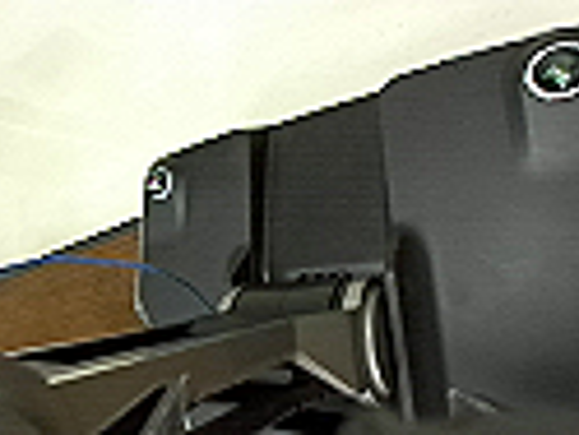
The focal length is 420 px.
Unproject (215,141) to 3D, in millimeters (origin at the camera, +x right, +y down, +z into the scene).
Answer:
(-115, -118, 639)

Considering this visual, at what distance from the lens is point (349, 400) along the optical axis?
0.40m

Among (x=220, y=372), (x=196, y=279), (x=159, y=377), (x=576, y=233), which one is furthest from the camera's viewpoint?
(x=196, y=279)

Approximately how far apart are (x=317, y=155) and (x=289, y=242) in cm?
13.0

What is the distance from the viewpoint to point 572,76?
0.41 meters

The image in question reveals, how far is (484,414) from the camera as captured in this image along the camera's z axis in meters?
0.11

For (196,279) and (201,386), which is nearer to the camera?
(201,386)

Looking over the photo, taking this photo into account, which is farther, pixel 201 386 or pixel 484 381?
pixel 484 381

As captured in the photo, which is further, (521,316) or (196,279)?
(196,279)

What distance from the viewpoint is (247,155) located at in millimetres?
606

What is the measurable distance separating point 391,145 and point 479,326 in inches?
8.30

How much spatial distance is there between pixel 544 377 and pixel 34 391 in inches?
16.34

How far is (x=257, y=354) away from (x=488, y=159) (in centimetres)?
31.4

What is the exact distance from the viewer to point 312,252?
554 mm

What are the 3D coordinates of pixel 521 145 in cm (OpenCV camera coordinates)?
(22.7, -7.1, 43.3)

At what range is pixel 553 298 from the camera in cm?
40.4

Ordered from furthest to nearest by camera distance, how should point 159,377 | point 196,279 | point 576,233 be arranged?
point 196,279
point 576,233
point 159,377

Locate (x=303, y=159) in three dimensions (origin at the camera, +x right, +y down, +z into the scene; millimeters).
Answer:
(19, -83, 603)

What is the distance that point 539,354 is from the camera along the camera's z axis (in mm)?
400

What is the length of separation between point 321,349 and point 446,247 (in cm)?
18.3

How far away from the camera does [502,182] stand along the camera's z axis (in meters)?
0.44

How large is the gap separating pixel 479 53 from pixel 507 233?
7.65 inches

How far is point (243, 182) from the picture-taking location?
60.0 cm
